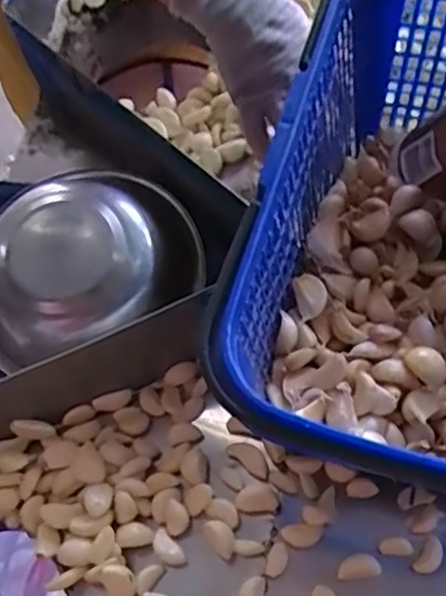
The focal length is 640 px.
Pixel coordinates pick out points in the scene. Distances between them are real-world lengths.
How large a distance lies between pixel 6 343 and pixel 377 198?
33.8cm

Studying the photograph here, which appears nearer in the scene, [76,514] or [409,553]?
[409,553]

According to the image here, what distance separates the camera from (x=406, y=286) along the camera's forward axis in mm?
443

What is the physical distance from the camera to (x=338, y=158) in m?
0.504

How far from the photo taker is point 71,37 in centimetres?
75.0

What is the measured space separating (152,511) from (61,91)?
1.388 ft

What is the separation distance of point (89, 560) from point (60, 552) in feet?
0.071

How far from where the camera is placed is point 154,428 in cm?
49.4

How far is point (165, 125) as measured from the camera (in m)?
0.644

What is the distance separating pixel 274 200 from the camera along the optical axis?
365 millimetres

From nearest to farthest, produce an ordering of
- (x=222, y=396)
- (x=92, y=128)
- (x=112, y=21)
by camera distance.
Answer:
(x=222, y=396)
(x=92, y=128)
(x=112, y=21)

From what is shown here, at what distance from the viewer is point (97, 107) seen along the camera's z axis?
631 mm

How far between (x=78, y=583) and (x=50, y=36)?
1.734 ft

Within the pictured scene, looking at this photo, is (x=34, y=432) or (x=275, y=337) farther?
(x=34, y=432)

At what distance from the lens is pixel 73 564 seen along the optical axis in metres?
0.438

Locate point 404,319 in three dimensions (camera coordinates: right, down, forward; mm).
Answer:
(125, 15, 433)

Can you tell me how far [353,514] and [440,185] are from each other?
0.251 meters

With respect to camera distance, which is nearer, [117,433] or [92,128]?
[117,433]

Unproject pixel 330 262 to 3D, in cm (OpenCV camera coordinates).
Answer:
(7.4, -2.3, 43.8)

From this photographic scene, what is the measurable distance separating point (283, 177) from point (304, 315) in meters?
0.096

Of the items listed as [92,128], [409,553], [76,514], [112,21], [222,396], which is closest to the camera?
[222,396]

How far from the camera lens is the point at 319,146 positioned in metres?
0.436

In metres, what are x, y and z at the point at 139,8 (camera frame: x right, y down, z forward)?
(-0.082, -0.296, 0.762)
